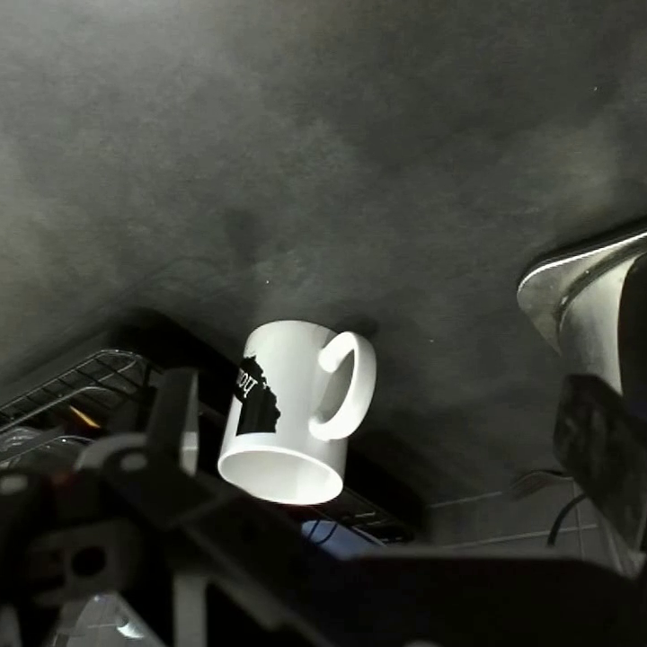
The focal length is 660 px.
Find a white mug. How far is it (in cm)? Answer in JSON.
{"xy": [294, 385], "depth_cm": 44.9}
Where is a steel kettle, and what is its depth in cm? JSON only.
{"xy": [590, 314], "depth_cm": 37.1}
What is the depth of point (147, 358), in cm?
47.4
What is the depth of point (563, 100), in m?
0.313
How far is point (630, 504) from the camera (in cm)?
13.1
